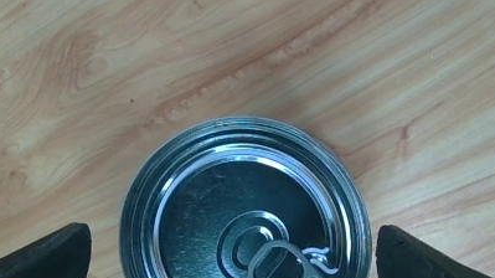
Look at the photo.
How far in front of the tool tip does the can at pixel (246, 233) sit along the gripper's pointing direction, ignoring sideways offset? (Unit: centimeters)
around 0.7 centimeters
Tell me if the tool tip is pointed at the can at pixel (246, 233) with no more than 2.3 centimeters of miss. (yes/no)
yes
